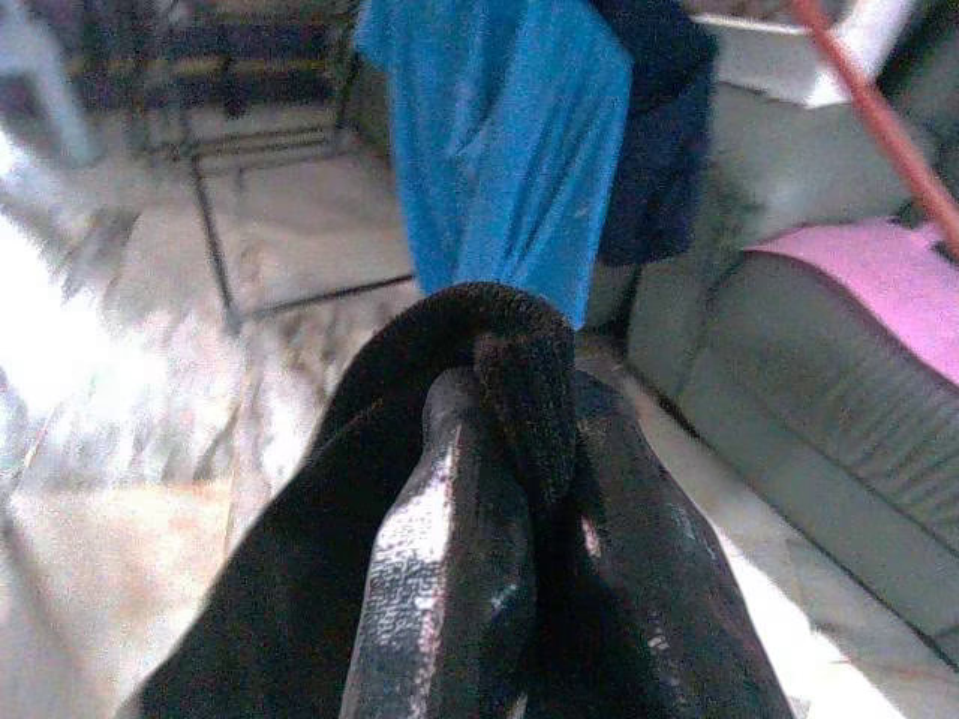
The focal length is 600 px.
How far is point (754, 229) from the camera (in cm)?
90.2
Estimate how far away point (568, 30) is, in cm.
77.4
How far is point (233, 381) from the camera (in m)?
1.132
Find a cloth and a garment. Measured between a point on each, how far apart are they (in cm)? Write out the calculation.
Cloth: pixel (511, 90), depth ≈ 81.7 cm
Garment: pixel (525, 523), depth ≈ 5.8 cm
Gap across the image ≈ 38.3 cm
Depth gap = 81.7 - 5.8 = 75.9 cm
Distance = √(gap across the image² + depth gap²) = √(38.3² + 75.9²) = 85.0 cm
